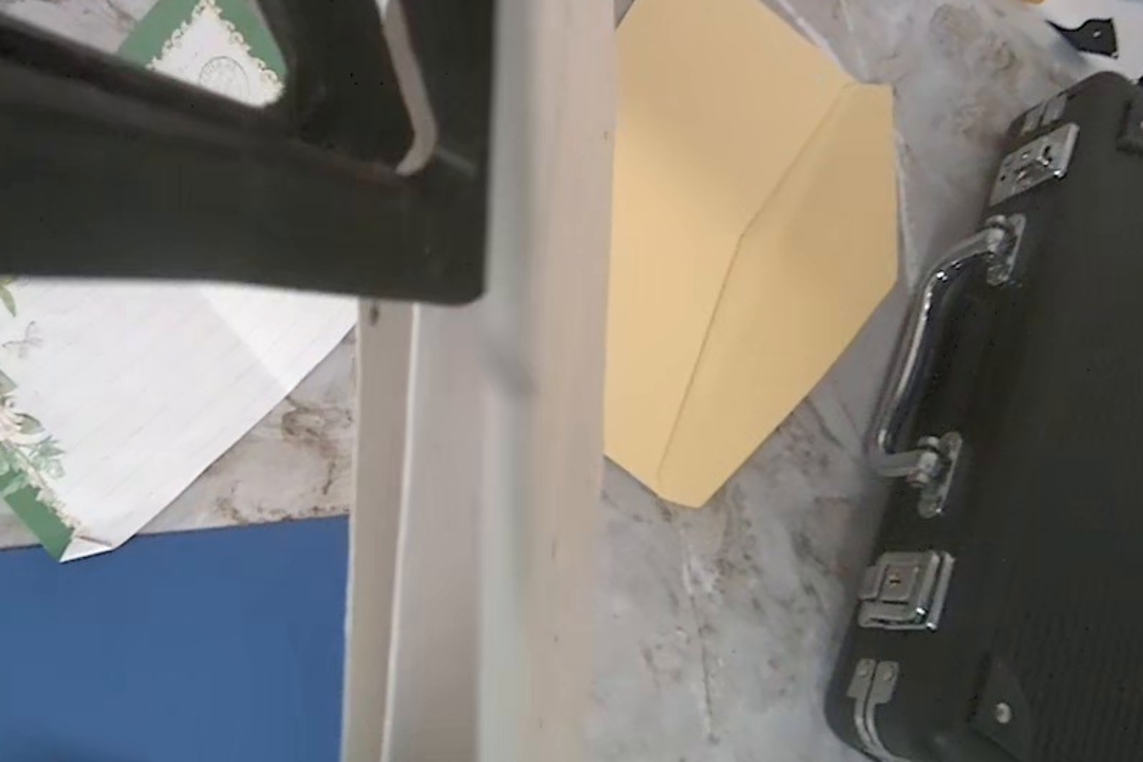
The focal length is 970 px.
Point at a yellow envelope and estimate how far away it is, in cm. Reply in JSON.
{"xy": [751, 138], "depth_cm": 43.6}
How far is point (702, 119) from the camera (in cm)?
43.2
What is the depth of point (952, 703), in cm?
32.4
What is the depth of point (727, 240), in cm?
41.7
